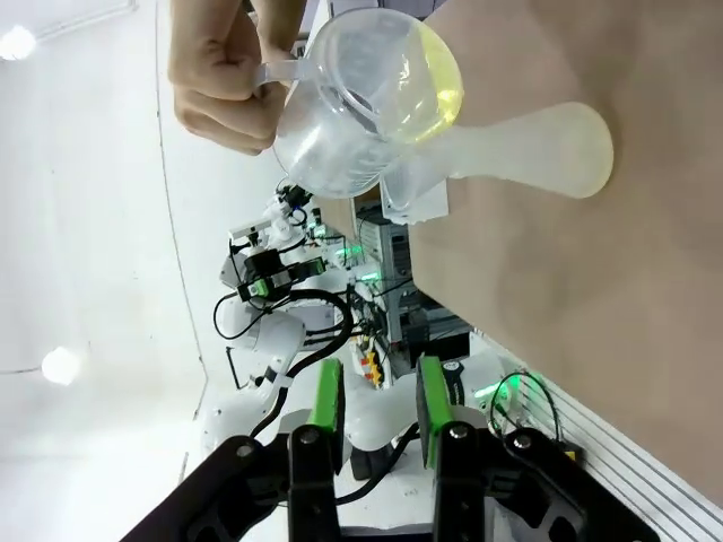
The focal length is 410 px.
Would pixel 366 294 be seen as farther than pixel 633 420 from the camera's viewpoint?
Yes

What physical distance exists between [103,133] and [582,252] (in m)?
4.38

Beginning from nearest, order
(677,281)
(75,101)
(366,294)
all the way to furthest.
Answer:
(677,281) < (366,294) < (75,101)

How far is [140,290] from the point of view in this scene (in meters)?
3.79

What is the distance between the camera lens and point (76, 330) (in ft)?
11.83

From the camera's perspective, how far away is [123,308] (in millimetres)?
3754

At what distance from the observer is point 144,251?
147.29 inches

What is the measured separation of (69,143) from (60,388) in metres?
2.67

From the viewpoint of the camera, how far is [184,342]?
4.02m

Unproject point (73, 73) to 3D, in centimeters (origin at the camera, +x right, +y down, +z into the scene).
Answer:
(-304.1, -213.8, 314.2)

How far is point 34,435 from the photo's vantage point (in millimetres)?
3063

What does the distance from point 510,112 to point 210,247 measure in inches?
152.95

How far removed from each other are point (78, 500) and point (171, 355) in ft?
6.34

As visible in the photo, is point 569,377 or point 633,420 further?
point 569,377

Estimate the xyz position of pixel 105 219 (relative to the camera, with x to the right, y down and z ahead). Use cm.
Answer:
(-261.4, -59.0, 355.6)

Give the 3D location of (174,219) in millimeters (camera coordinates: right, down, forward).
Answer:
(-1901, -585, 3794)

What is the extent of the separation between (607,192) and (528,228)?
0.16 metres

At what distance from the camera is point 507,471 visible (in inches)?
3.65

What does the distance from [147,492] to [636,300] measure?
11.003 ft

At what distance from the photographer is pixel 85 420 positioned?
350.4 cm

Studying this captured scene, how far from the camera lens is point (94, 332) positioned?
3.68m

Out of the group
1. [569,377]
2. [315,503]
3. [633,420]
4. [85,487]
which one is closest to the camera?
[315,503]
